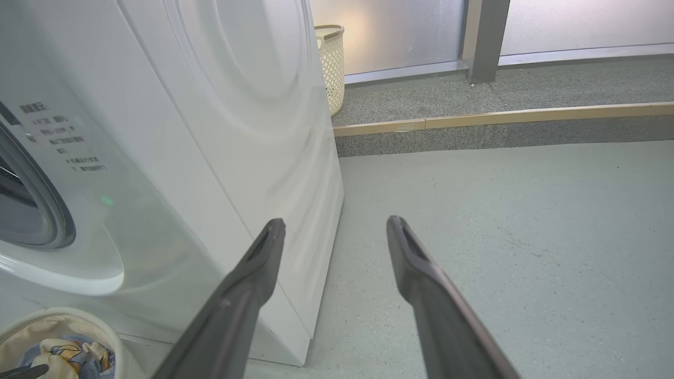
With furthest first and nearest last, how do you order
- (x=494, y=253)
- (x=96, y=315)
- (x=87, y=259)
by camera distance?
(x=494, y=253), (x=96, y=315), (x=87, y=259)

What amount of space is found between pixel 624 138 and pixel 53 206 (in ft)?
4.144

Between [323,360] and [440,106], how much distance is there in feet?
2.644

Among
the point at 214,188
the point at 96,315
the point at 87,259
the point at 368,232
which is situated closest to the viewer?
the point at 214,188

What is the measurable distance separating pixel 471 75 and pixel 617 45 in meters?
0.559

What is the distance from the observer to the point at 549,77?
883mm

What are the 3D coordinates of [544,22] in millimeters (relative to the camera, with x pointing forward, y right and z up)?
(875, 736, 589)

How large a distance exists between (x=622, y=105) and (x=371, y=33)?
825 mm

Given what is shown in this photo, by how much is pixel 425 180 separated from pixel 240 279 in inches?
29.95

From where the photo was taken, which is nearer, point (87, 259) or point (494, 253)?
point (87, 259)

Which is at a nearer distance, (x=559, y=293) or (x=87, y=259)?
(x=87, y=259)

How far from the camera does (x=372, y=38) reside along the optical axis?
3.291 feet

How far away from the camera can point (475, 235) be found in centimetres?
60.1

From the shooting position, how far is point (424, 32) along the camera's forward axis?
96.8cm

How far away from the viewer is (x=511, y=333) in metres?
0.434

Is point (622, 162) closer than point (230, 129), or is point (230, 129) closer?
point (230, 129)

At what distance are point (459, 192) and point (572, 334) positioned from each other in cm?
38.5

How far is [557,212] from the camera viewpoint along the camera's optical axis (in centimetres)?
60.8

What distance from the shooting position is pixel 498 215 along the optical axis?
2.077 feet

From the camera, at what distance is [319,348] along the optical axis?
0.467 m

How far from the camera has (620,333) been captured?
1.313ft

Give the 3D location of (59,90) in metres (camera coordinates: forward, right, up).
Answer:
(0.125, -0.142, 0.051)

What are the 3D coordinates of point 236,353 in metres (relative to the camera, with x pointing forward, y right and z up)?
(0.063, -0.024, -0.040)
